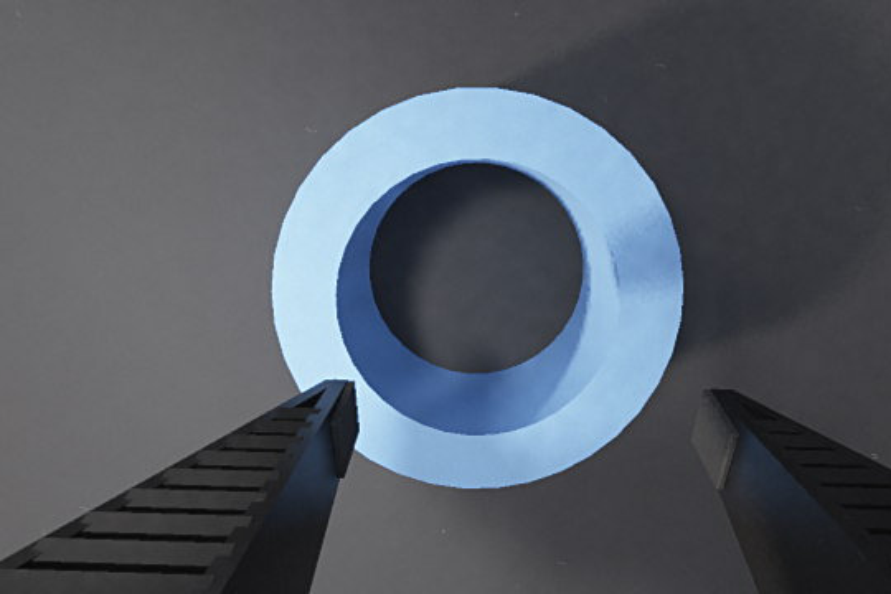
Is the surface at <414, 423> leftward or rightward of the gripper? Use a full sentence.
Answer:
Relative to the gripper, the surface at <414, 423> is on the left.
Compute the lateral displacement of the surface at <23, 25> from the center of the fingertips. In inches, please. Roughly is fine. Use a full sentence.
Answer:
For the fingers to line up with the surface at <23, 25>, the hand should shift 6 in to the left.
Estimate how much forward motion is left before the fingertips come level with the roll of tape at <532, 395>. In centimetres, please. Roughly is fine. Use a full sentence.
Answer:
Only counting the approach direction, the roll of tape at <532, 395> is forward of the fingertip plane by 5 cm.
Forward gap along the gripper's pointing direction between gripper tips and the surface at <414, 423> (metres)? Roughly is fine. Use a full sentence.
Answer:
The surface at <414, 423> lies ahead of the gripper tips, along the gripper axis, by 0.03 m.
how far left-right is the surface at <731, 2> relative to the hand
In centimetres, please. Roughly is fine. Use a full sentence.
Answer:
The horizontal offset in the image from the tool tip to the surface at <731, 2> is 7 cm to the right.
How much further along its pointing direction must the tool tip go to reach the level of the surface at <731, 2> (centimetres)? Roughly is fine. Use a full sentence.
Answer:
Looking down the gripper's axis, the fingertips are behind the surface at <731, 2> by 10 cm.
